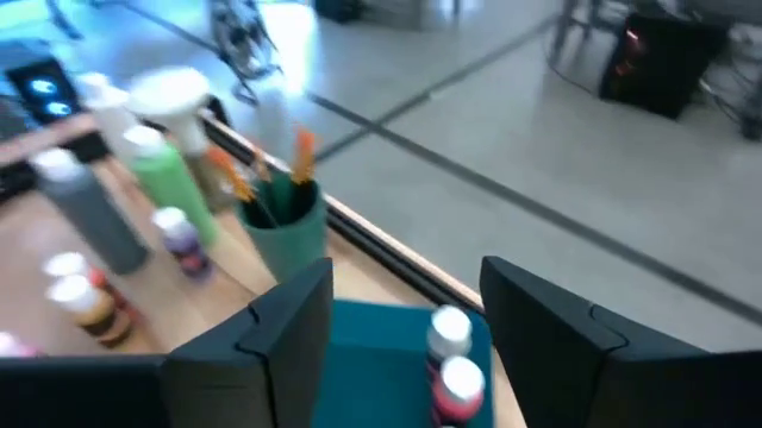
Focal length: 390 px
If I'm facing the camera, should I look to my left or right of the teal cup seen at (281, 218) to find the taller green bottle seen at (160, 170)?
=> right
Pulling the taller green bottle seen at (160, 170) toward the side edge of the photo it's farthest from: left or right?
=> right
